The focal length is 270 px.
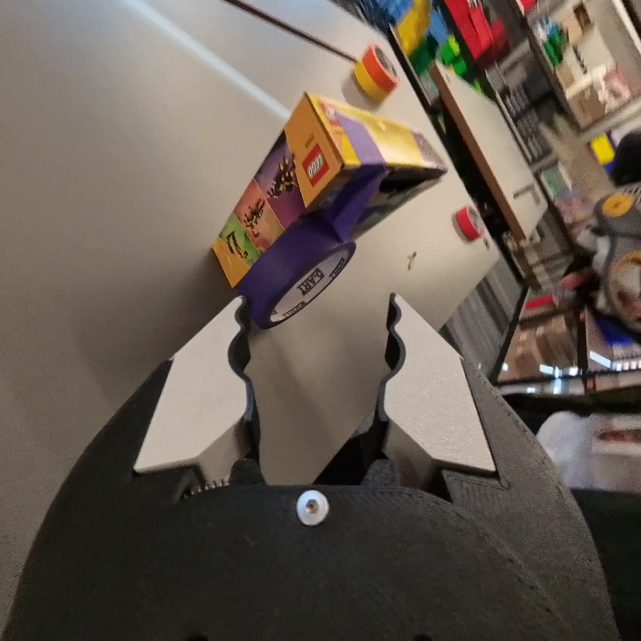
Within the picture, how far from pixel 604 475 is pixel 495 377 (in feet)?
9.222

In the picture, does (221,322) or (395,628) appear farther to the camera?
(221,322)

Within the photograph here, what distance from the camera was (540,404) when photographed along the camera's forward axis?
334 millimetres

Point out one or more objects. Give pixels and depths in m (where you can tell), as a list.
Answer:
- purple tape roll [300,281]
- yellow cardboard box [312,180]: 0.149 m

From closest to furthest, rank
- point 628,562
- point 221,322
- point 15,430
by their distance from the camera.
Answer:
1. point 221,322
2. point 15,430
3. point 628,562

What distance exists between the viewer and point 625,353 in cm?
184.4

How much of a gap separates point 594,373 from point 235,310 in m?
1.961

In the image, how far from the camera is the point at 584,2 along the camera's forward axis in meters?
2.898

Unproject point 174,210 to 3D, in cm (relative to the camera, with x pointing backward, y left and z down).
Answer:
(-24.1, 13.1, -9.9)

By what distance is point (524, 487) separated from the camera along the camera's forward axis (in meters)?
0.056

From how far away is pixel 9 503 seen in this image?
0.450ft

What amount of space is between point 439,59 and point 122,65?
456.2cm

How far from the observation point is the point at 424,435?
0.218 ft

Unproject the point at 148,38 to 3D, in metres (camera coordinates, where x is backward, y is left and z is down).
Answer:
(-0.281, 0.180, -0.295)

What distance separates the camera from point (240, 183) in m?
0.297

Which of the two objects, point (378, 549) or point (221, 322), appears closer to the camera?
point (378, 549)

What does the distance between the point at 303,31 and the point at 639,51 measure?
4.699 metres

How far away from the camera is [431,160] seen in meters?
0.198
